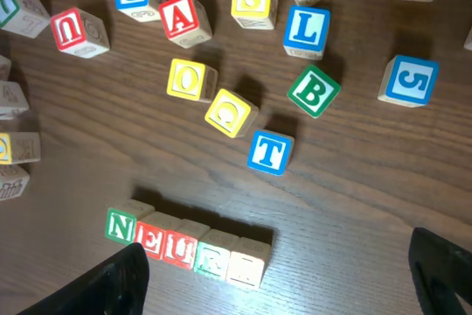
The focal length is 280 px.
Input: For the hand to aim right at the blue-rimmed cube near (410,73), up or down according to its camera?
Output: Up
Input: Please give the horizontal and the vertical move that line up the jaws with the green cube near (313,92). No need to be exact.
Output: 3 centimeters to the right; 3 centimeters up
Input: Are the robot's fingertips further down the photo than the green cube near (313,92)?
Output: Yes
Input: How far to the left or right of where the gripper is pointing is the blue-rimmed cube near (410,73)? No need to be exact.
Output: 10 centimeters to the right
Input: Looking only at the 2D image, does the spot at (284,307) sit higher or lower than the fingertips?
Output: Lower
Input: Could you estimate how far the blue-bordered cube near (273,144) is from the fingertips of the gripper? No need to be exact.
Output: About 13 centimeters
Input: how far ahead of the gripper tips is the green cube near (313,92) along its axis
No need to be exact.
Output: About 14 centimeters
